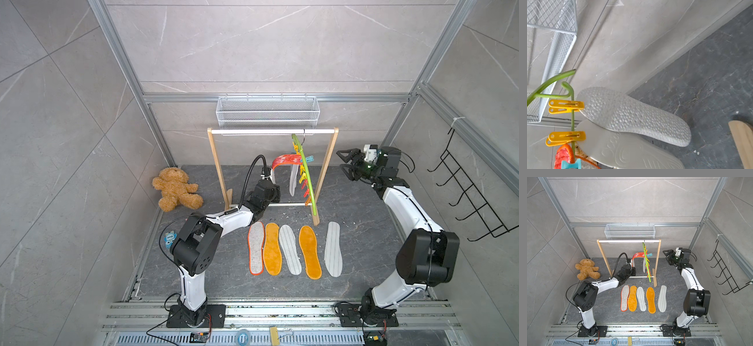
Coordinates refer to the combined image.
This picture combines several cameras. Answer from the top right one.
i need the depth for the point at (x=586, y=3)
[inches] Tell me briefly.
=> About 12.4 in.
Given the point at (x=606, y=68) and the teal clip at (x=570, y=168), return the one closer to the camera. Answer in a sentence.
=> The nearer one is the teal clip at (x=570, y=168).
Could you check which is nearer to the camera, the point at (x=670, y=81) or the point at (x=709, y=22)? Answer in a sentence.
=> That would be the point at (x=709, y=22).
How far from the camera would you say the point at (x=552, y=33) is (inches)? Tell me briefly.
=> Depth: 14.2 in.
For my depth test, please say which of the point at (x=549, y=121) and the point at (x=660, y=49) is the farther object. Tell me briefly.
=> the point at (x=549, y=121)
Kindly provide the distance between the teal clip at (x=570, y=168) and the point at (x=660, y=49). [inches] Answer in a sentence.
=> It's about 13.3 in.
